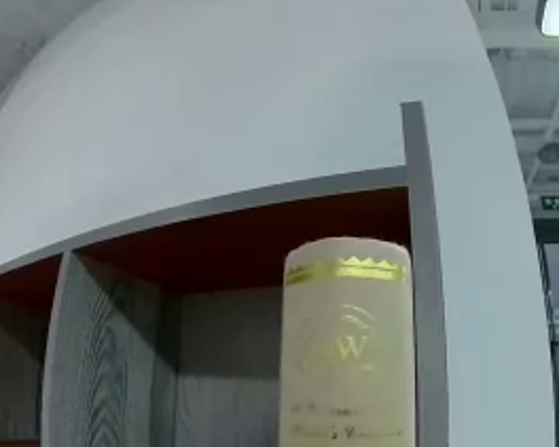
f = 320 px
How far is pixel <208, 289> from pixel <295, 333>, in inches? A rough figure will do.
It's about 9 inches.

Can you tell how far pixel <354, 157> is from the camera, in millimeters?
It's about 323 millimeters away.

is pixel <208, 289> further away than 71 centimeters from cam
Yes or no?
no

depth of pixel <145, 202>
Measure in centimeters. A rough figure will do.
The depth is 44 centimeters.

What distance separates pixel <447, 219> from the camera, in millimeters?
The depth is 251 millimeters.

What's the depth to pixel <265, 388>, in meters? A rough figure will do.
Around 0.25 meters.

